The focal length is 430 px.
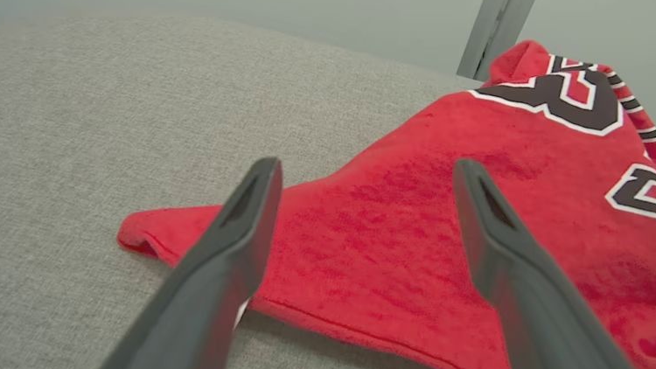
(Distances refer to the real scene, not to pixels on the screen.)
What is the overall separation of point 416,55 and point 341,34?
0.443 feet

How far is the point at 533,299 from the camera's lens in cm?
6.9

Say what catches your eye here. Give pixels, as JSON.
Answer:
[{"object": "garment", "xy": [459, 250]}]

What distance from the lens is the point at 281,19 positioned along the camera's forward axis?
709 mm

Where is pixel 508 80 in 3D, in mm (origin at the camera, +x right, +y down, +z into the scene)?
(96, -55, 218)

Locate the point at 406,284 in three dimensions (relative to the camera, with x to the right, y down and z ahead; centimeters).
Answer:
(3.3, 4.2, 18.2)

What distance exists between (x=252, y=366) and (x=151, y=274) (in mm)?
64

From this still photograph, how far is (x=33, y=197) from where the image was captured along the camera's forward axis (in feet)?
0.74

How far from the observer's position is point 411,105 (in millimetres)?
348

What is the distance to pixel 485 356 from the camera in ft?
0.57

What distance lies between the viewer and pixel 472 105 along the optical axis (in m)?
0.20

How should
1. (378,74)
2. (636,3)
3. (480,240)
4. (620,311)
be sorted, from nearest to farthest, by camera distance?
(480,240), (620,311), (378,74), (636,3)

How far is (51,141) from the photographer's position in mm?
256

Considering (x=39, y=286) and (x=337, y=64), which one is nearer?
(x=39, y=286)

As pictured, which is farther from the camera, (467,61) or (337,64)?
(467,61)

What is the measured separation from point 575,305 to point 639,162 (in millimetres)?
159

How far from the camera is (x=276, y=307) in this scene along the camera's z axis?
0.575 ft

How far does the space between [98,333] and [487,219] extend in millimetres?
169
